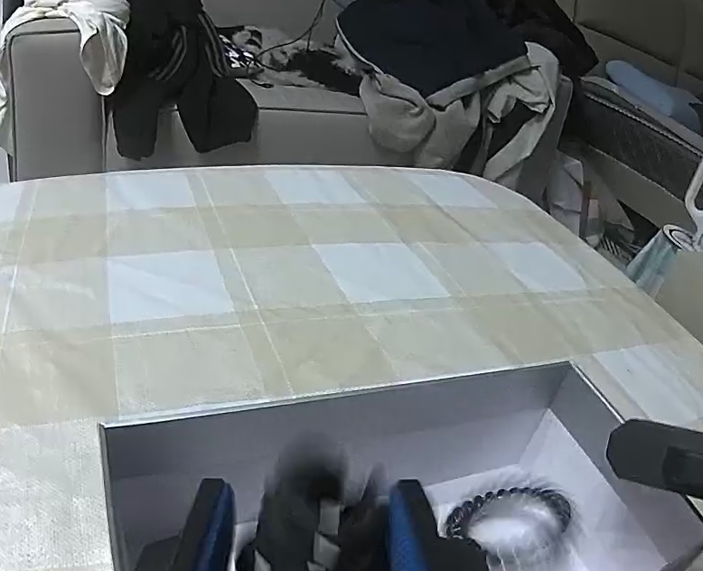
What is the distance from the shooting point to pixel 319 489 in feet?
0.32

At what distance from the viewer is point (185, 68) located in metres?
1.07

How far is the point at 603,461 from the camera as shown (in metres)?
0.20

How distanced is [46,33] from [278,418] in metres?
0.97

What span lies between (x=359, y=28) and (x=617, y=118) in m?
1.14

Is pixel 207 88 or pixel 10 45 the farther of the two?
pixel 207 88

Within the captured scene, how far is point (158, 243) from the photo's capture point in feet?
1.21

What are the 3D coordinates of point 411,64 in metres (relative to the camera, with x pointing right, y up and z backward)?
(0.145, 0.519, -1.230)

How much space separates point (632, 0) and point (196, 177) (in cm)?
246.9

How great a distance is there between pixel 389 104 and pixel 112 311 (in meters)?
1.00

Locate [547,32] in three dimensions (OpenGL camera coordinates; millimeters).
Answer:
(531, 692, -1332)

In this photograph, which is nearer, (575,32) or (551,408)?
(551,408)

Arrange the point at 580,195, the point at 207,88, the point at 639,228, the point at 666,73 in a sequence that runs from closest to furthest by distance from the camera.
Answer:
the point at 207,88, the point at 580,195, the point at 639,228, the point at 666,73

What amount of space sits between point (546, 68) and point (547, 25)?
186mm

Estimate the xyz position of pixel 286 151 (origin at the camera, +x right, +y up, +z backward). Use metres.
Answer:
(-0.131, 0.282, -1.137)

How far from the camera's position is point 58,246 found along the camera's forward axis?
0.35 meters

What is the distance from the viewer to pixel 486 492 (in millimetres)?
223

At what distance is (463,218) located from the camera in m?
0.50

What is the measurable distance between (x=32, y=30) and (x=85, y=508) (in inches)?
38.08

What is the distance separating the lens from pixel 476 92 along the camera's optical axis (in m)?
1.26

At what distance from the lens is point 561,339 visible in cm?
35.9

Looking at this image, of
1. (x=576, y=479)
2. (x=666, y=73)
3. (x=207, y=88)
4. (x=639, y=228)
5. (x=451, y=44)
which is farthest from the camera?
(x=666, y=73)

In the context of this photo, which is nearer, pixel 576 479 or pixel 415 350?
pixel 576 479
